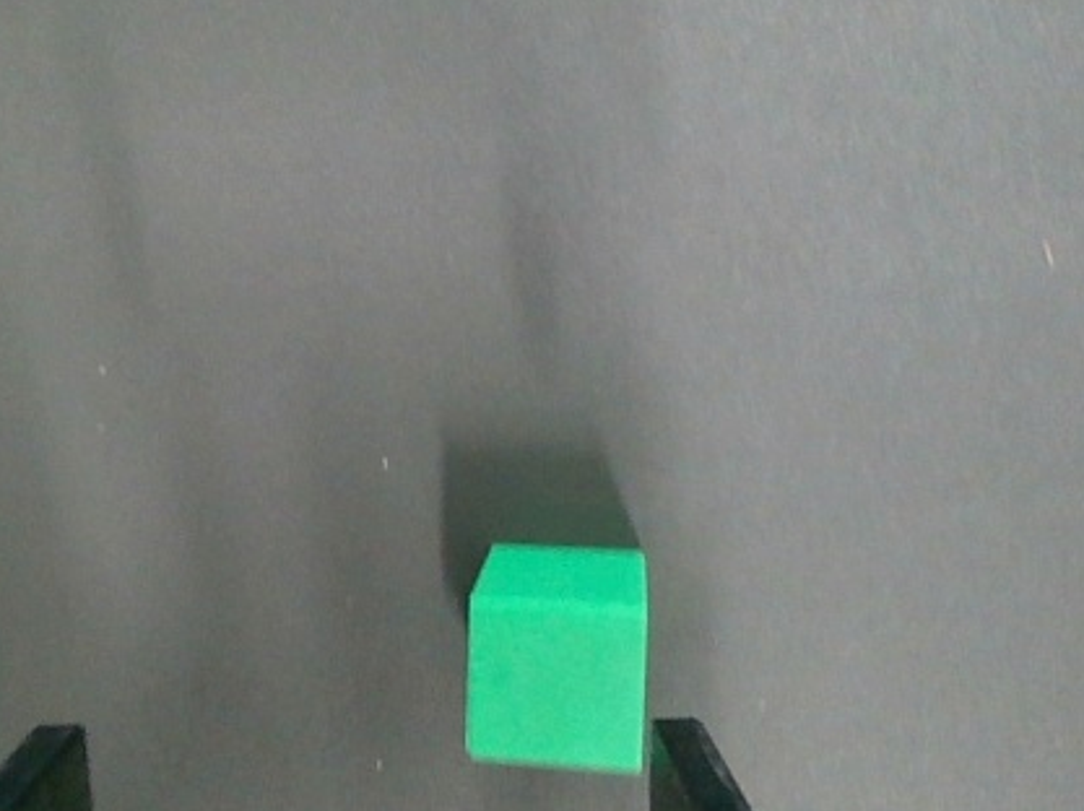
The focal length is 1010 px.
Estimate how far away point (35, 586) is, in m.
0.25
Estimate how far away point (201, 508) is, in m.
0.24
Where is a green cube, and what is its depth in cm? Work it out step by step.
Location: (560, 614)
Opposite edges: (554, 766), (562, 548)
Span in the image = √((562 − 554)² + (766 − 548)²) = 218 px
Actual span ≈ 4.6 cm
Distance = focal length × actual span / span in the image = 1010 × 4.6 / 218 = 21.3 cm
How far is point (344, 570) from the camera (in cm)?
23.9
